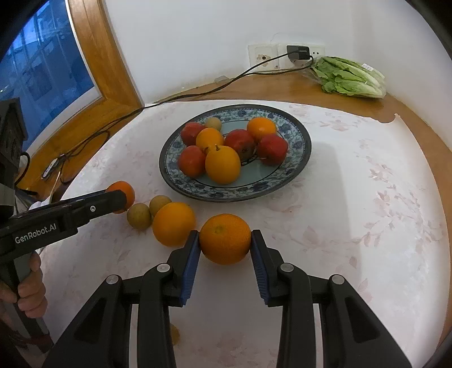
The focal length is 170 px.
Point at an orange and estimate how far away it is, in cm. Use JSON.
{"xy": [225, 237], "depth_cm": 10.2}
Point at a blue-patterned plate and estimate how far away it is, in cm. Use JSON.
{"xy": [258, 179], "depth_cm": 16.5}
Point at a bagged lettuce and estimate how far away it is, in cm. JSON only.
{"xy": [341, 76], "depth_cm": 26.5}
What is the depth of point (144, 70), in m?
0.349
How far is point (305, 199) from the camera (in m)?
0.148
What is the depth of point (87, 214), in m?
0.103
